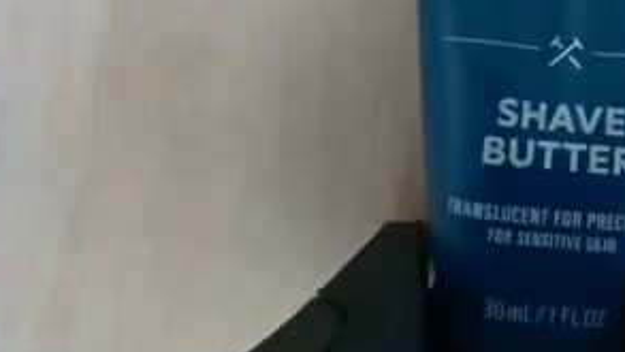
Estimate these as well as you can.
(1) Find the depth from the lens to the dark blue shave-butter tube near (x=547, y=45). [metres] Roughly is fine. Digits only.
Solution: 0.07
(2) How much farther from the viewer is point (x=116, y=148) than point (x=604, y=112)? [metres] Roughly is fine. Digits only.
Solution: 0.05
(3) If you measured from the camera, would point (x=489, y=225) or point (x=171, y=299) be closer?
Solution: point (x=489, y=225)
